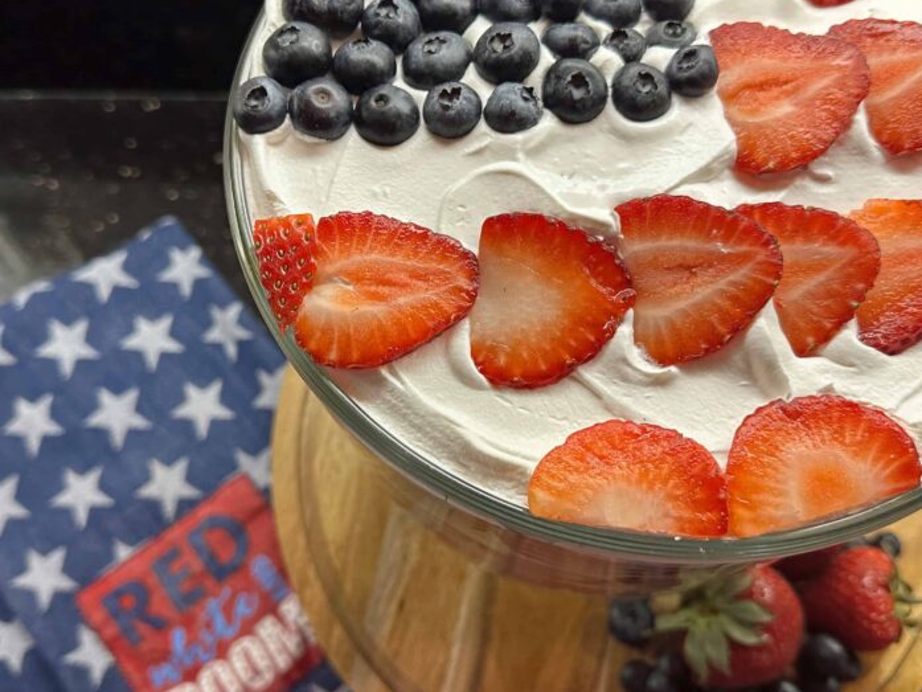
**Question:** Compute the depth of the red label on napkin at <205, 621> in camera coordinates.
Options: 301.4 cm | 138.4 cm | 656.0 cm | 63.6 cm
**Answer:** 63.6 cm

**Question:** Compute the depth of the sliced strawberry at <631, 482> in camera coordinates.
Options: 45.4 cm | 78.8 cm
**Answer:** 45.4 cm

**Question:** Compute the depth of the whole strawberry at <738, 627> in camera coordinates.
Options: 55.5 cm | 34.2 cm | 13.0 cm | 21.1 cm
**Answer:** 55.5 cm

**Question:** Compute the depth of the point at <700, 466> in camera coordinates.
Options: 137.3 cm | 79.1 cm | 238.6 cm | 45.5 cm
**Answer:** 45.5 cm

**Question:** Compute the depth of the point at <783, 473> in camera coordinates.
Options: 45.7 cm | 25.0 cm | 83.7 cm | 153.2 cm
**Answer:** 45.7 cm

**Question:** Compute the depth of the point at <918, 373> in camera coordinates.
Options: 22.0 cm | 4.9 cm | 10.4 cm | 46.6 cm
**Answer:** 46.6 cm

